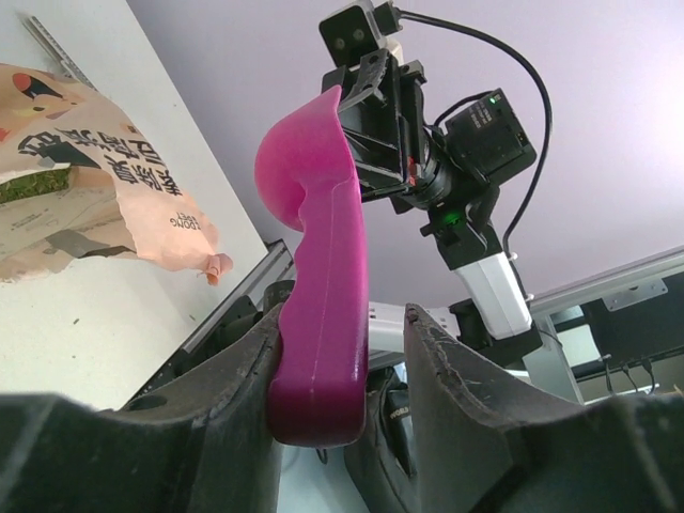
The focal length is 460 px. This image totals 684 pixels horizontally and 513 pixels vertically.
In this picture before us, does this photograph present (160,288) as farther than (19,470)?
Yes

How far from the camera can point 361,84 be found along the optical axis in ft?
1.032

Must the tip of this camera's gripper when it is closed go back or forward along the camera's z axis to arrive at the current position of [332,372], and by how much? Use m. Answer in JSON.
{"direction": "back", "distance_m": 0.045}

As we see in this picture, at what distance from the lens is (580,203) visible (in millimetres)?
753

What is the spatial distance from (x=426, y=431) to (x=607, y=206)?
787mm

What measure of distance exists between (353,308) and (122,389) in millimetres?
415

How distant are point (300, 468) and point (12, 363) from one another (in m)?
0.423

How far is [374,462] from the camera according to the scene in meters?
0.762

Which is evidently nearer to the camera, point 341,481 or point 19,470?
point 19,470

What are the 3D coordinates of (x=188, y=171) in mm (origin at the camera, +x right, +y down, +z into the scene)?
(-229, -127, 694)

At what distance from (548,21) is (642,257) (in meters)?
0.420

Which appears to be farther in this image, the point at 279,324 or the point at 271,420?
the point at 279,324

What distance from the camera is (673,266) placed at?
74.8 centimetres

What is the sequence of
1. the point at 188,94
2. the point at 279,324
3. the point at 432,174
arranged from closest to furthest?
the point at 279,324 < the point at 432,174 < the point at 188,94

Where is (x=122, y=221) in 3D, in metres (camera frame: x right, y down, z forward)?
(-0.156, -0.025, 0.329)

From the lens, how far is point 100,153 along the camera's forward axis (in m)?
0.321

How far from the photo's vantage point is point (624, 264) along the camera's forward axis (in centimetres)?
77.9

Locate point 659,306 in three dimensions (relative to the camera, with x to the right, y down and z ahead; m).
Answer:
(0.618, 0.097, 0.868)

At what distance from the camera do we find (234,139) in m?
0.822

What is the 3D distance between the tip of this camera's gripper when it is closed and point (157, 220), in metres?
0.229

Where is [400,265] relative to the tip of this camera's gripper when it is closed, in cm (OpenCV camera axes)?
(10.8, -0.1, 71.7)

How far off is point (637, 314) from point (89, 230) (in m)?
0.952

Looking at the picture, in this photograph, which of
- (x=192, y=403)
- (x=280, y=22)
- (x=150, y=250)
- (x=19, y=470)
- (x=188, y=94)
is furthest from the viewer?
(x=188, y=94)

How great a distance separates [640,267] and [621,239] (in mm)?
57

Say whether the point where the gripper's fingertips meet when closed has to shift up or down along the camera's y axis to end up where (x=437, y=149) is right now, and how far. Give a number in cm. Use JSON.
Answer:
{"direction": "up", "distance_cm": 10.8}

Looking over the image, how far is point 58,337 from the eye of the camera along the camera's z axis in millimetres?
415

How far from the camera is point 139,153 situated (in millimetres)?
366
